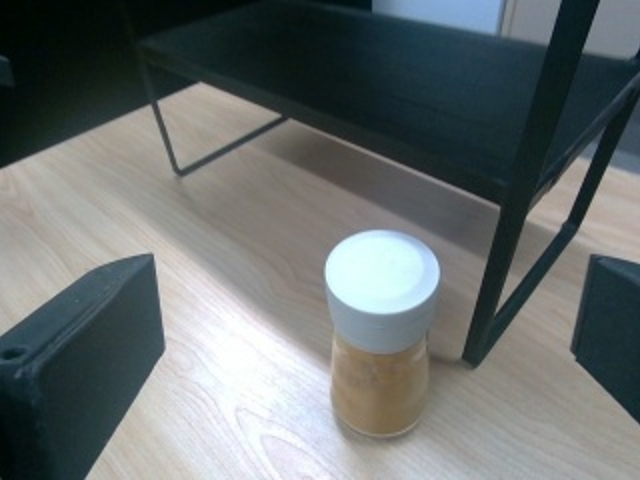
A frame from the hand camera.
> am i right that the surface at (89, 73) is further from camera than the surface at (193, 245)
Yes
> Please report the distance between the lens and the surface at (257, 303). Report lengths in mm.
About 419 mm
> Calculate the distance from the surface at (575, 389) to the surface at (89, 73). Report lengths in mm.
About 948 mm
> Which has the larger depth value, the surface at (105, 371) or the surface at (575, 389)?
The surface at (575, 389)
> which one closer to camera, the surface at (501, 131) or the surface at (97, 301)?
The surface at (97, 301)
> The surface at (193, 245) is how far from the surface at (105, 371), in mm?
About 426 mm
